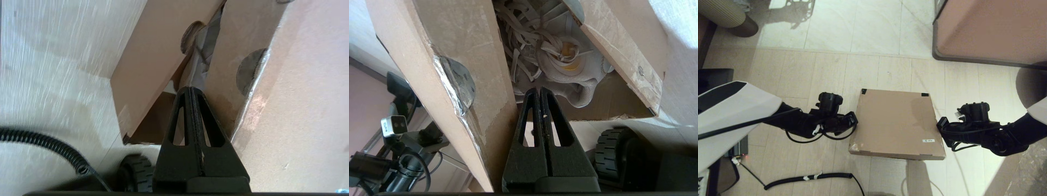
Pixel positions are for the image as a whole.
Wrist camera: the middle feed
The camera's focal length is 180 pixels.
Between the point at (615, 175) and the point at (645, 147), the one that lies farther from the camera is the point at (645, 147).
Between the point at (615, 134) and the point at (368, 163), the one that lies farther from the camera is the point at (615, 134).
Between the point at (360, 175) and the point at (609, 151), the one that lies farther from the camera is the point at (609, 151).
The distance from the camera to the point at (636, 146) is 42.1 centimeters.
From the point at (360, 175) to the point at (636, 146) it is 57.6 centimeters.
